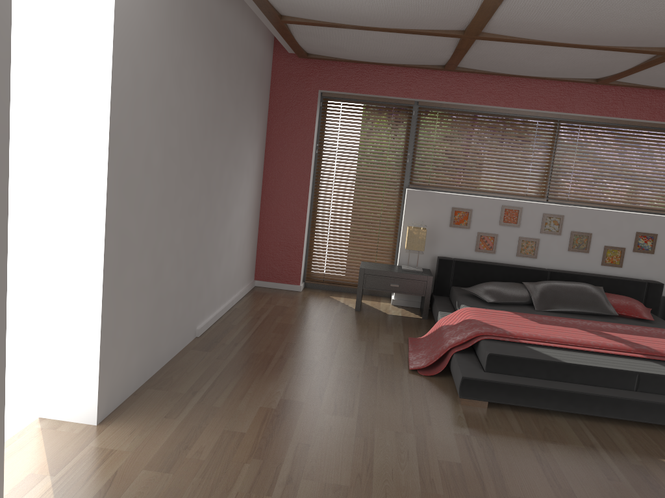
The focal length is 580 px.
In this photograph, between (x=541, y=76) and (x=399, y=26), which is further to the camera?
(x=541, y=76)

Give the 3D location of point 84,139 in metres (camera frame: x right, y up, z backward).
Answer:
(-1.13, 0.50, -2.64)

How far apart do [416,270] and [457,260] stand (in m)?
0.43

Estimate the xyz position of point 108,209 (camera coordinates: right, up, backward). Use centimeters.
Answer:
(-105, 18, -270)

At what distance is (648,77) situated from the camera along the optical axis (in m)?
4.79

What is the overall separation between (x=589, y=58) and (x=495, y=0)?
150cm

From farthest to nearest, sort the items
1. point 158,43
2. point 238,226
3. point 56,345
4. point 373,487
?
point 238,226 → point 158,43 → point 56,345 → point 373,487

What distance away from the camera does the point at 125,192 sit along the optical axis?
9.37 feet

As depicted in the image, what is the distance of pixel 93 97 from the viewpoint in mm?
2607

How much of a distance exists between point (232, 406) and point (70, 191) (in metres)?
1.42

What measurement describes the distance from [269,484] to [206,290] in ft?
7.24

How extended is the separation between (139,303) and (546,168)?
4.40 metres

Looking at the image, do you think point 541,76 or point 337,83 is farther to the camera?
point 337,83

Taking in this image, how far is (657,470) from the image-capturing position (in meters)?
2.97

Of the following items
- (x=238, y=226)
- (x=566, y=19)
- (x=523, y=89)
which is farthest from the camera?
(x=523, y=89)

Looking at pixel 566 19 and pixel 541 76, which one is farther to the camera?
pixel 541 76

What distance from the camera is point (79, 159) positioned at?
265 cm

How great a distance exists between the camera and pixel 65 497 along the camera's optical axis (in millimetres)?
2248

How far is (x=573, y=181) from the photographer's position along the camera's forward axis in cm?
596

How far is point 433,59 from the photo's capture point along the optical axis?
4.96 metres

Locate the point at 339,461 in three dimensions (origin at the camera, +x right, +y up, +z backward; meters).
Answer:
(0.04, -1.01, -2.73)

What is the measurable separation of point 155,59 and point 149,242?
988 millimetres

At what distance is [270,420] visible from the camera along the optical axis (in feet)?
10.1
